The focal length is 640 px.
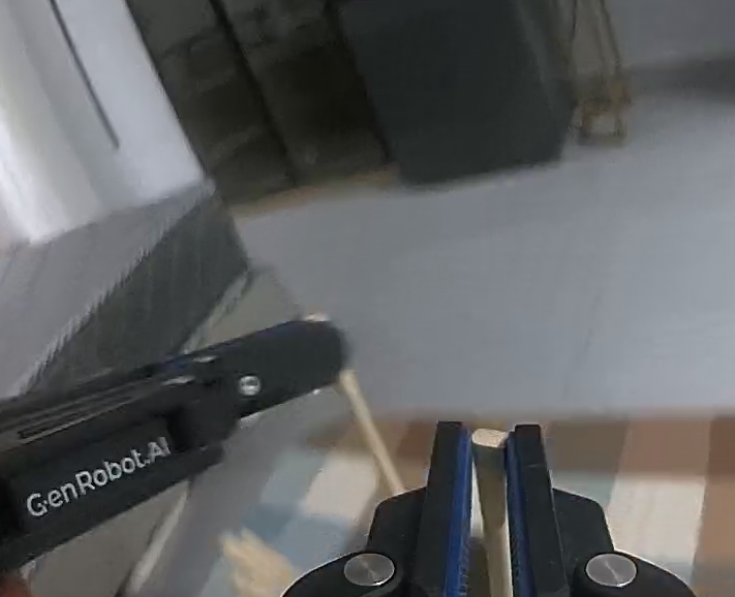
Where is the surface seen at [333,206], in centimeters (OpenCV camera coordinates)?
(-11.5, -30.0, 207.6)

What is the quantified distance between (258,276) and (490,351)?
45.0 cm

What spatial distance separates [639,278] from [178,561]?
0.980m

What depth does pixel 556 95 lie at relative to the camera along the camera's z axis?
65.63 inches

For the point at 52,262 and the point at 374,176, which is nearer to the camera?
the point at 52,262

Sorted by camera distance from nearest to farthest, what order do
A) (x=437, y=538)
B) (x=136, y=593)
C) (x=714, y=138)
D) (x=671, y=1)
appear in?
(x=437, y=538) < (x=136, y=593) < (x=714, y=138) < (x=671, y=1)

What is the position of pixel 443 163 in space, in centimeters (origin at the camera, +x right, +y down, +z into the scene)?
(21.5, -38.7, 179.8)

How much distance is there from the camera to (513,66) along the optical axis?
1.545 m

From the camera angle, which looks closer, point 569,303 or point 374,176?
point 569,303

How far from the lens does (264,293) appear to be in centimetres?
118.7

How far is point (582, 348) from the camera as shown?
1.036 metres

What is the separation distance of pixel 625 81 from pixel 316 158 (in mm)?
1056

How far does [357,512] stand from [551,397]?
583 millimetres

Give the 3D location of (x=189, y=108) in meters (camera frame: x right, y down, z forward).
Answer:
(-0.657, -0.664, 2.163)

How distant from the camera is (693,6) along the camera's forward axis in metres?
1.682

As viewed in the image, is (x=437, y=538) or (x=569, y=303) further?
(x=569, y=303)

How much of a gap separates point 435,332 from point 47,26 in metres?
2.085

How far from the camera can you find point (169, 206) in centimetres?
115.8

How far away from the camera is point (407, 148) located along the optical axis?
5.927 ft

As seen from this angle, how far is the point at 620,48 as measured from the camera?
6.140 feet

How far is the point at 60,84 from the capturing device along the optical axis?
234.1 centimetres

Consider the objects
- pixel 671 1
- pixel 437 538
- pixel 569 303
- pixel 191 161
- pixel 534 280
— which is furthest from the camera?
pixel 191 161

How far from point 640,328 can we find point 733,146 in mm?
714
